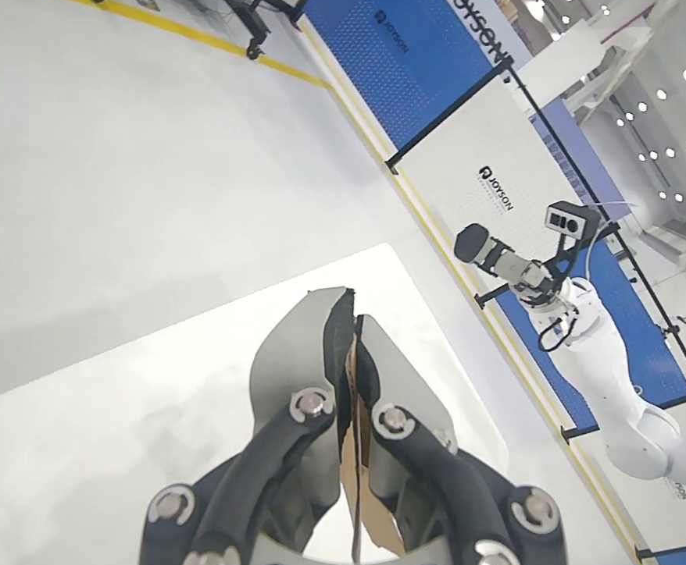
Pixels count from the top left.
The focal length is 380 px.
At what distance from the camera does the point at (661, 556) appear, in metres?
2.612 m
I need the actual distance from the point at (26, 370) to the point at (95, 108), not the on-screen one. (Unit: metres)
0.944 m
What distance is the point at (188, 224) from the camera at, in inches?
52.5 in
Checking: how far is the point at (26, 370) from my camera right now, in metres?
0.771 m
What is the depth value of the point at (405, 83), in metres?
3.177 m
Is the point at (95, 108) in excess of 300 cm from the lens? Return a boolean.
false
